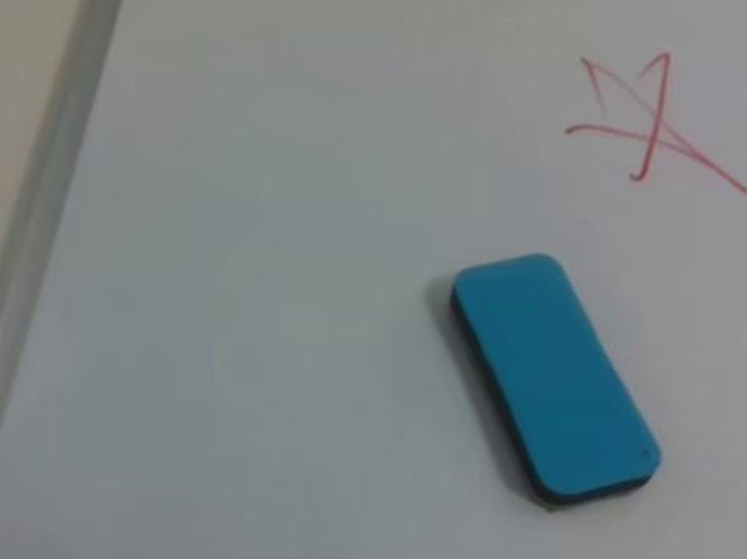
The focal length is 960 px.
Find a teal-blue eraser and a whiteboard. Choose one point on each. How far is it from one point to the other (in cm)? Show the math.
Teal-blue eraser: at (585, 443), depth ≈ 30.7 cm
Whiteboard: at (251, 466), depth ≈ 31.8 cm
Offset in the image plane ≈ 10.7 cm
Depth offset = 31.8 - 30.7 = 1.1 cm
Straight-line distance = √(offset in the image plane² + depth offset²) = √(10.7² + 1.1²) = 10.8 cm
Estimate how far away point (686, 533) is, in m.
0.305
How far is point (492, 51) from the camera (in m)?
0.395
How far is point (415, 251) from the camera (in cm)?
35.4
